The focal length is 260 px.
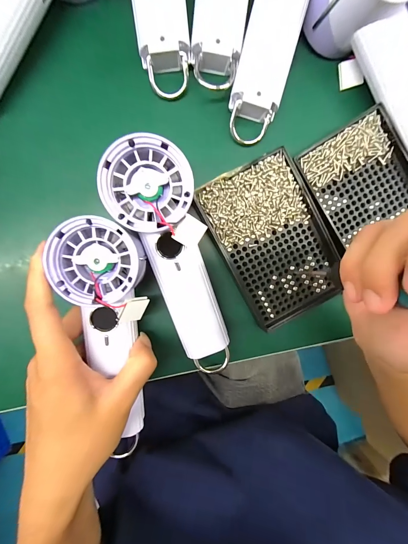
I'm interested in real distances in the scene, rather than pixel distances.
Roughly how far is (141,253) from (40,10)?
19.9 cm

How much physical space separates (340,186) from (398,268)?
0.439 feet

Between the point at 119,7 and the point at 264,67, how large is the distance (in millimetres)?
142

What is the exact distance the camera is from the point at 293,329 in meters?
0.26

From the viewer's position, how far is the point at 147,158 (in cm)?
18.0

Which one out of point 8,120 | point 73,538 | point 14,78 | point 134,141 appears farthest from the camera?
point 8,120

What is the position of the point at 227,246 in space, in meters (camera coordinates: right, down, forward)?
(0.021, -0.023, 0.227)

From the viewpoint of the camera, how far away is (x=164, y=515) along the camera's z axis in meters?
0.26

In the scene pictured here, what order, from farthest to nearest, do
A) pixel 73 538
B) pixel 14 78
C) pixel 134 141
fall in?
pixel 14 78 > pixel 73 538 > pixel 134 141

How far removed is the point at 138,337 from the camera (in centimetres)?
21.2

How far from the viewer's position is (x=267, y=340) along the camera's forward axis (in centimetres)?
26.2

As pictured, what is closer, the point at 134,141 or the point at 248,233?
the point at 134,141

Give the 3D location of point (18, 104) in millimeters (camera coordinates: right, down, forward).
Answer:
(-168, -152, 231)

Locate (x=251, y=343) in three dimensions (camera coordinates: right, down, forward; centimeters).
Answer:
(4.8, 7.2, 25.9)

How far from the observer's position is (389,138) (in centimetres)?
22.3

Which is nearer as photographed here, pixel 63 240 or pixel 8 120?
pixel 63 240

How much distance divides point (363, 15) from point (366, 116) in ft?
0.22

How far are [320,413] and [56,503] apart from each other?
0.36m

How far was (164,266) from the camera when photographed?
203 mm

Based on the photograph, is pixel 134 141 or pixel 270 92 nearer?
pixel 134 141

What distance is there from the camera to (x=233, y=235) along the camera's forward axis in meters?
0.23

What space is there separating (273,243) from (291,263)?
0.03m

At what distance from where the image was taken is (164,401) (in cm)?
36.7
